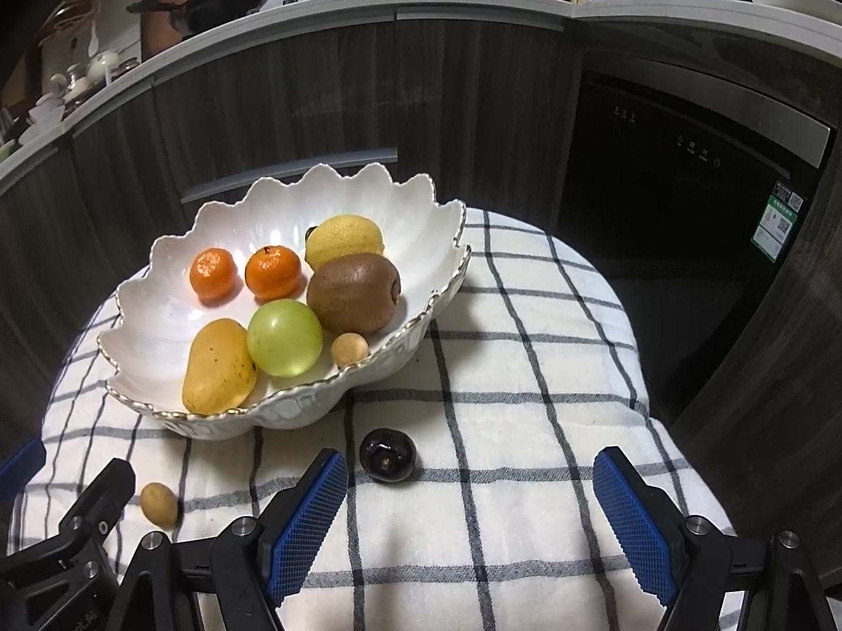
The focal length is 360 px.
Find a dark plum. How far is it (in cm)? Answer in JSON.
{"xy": [387, 454], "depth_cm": 16.8}
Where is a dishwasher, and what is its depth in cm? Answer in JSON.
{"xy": [686, 185], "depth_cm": 40.4}
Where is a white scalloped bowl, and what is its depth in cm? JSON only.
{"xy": [173, 243], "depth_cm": 23.6}
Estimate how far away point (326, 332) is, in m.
0.222
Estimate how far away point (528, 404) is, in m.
0.217
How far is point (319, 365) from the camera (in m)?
0.217
